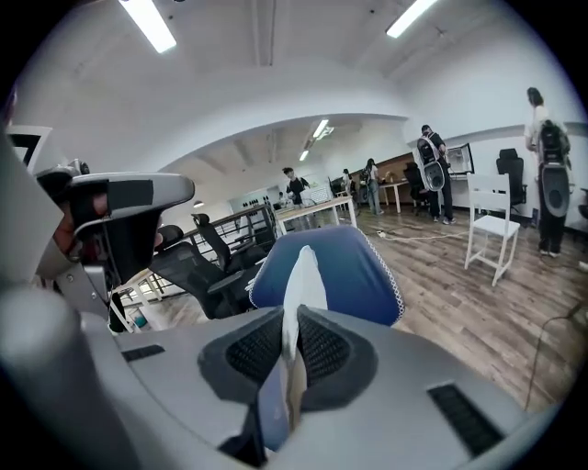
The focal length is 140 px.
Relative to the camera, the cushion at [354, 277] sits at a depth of 0.32 meters.
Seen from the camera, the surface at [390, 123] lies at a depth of 2.47 meters.
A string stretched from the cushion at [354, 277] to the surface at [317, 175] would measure 6.22 meters.
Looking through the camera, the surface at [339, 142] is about 4.83 meters away.
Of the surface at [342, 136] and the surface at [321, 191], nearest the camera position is the surface at [321, 191].
